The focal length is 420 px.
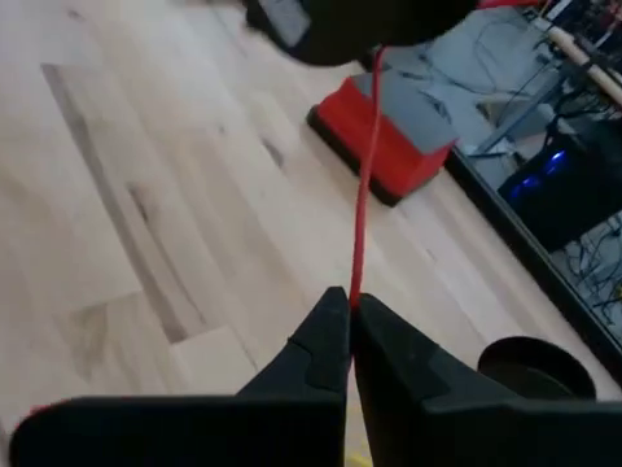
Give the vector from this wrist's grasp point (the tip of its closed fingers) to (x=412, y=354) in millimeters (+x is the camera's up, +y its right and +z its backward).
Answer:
(-2, 6, 38)

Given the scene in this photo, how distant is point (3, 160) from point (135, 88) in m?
0.11

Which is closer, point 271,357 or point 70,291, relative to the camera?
point 70,291

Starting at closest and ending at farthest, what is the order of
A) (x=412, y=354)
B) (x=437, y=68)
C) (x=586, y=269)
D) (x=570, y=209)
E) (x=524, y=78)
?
(x=412, y=354), (x=570, y=209), (x=586, y=269), (x=437, y=68), (x=524, y=78)

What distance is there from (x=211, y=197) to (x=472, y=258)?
24.6 cm

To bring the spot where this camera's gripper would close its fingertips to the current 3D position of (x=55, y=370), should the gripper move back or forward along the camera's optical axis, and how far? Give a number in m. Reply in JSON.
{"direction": "forward", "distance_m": 0.059}

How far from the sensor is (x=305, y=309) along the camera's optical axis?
0.25 metres

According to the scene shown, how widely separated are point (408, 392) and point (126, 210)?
0.20 m

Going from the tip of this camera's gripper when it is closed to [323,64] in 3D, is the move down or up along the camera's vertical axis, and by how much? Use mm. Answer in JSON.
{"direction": "up", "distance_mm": 61}

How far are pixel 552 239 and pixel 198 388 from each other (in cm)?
249.1

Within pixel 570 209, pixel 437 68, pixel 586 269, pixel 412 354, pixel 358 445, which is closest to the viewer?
pixel 412 354

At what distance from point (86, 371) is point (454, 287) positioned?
27.1 cm

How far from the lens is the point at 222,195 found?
0.27 metres

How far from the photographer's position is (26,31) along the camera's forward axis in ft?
0.88

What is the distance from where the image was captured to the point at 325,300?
0.10 m

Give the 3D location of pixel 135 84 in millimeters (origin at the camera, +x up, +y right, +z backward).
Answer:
(103, -122, -290)

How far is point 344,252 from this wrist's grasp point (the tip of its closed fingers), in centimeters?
19.1

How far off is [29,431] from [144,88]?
0.30m

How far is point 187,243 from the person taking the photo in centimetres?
23.6

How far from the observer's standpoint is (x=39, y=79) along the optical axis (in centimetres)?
25.1

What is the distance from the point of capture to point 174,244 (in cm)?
23.1

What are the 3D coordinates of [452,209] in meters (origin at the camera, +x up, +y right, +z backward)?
(0.024, 0.142, -0.421)

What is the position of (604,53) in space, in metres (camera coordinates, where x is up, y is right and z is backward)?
(0.876, 1.433, -2.028)

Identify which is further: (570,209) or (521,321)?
(570,209)

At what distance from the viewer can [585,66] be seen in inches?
74.66

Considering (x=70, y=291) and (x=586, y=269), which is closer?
(x=70, y=291)

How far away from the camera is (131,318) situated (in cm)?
19.6
